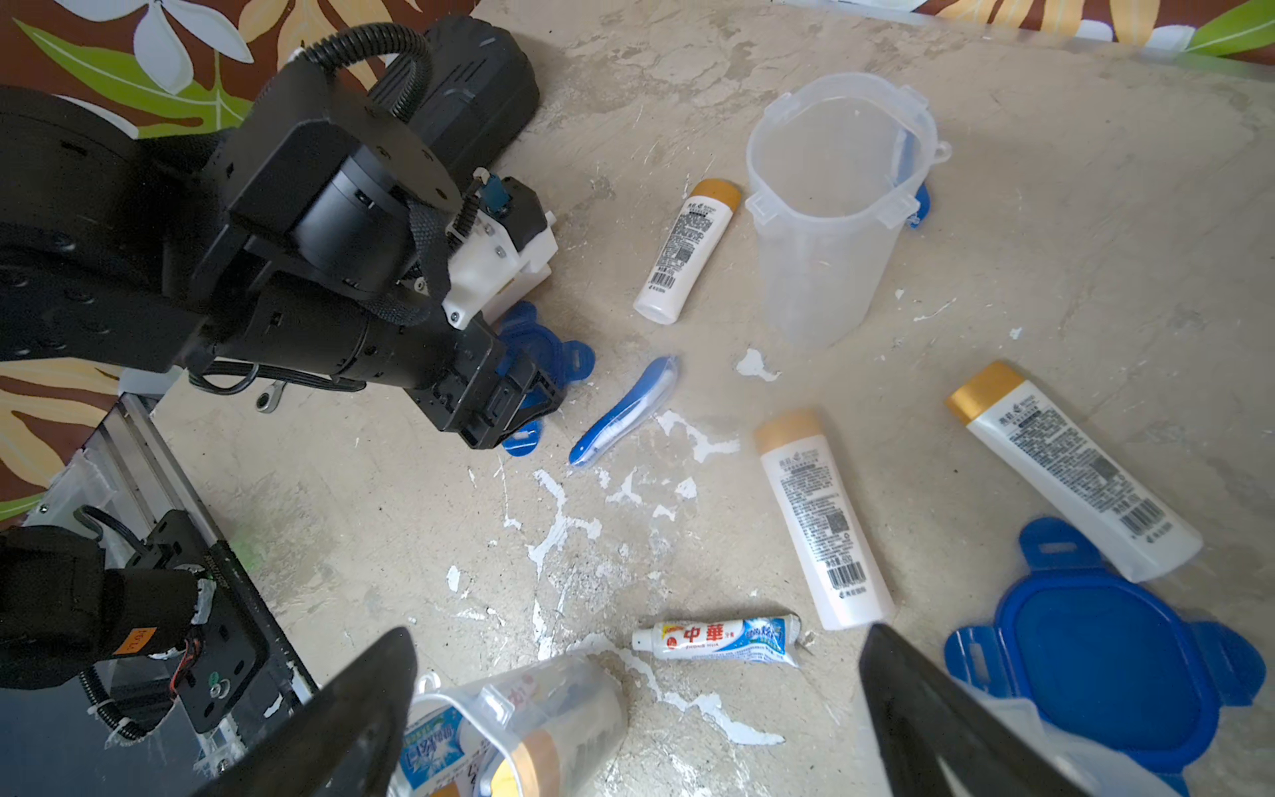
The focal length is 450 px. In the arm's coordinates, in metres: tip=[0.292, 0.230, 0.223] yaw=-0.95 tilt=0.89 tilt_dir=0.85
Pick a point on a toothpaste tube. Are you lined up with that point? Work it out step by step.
Toothpaste tube: at (746, 640)
Going straight down, the gripper lands at: (724, 619)
Offset right in the image ~ 0.012 m
Offset up in the image ~ -0.010 m
Image right, in the arm's axes = (cos(yaw), sin(yaw)) = (cos(-0.95), sin(-0.95)) = (0.582, -0.813)
Image up, in the arm's axes = (-sin(yaw), cos(yaw)) = (0.813, 0.582)
Move = offset right * image right + offset up * image up = 0.012 * (0.582, -0.813) + (-0.010) * (0.813, 0.582) = (-0.001, -0.016) m
New position = tip + move = (0.292, 0.230) + (-0.001, -0.016) = (0.291, 0.214) m
Length of the move = sqrt((-0.001)**2 + (-0.016)**2) = 0.016 m
Lined up (within 0.02 m)? 0.016 < 0.02, so yes
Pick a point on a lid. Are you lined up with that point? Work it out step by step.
Lid: at (1131, 676)
Going straight down, the gripper lands at: (724, 619)
Offset right in the image ~ 0.196 m
Offset up in the image ~ -0.020 m
Image right, in the arm's axes = (cos(yaw), sin(yaw)) = (cos(-0.95), sin(-0.95)) = (0.582, -0.813)
Image up, in the arm's axes = (-sin(yaw), cos(yaw)) = (0.813, 0.582)
Move = offset right * image right + offset up * image up = 0.196 * (0.582, -0.813) + (-0.020) * (0.813, 0.582) = (0.098, -0.171) m
New position = tip + move = (0.292, 0.230) + (0.098, -0.171) = (0.390, 0.059) m
Length of the move = sqrt(0.098**2 + (-0.171)**2) = 0.197 m
Lined up (within 0.02 m)? 0.197 >= 0.02, so no
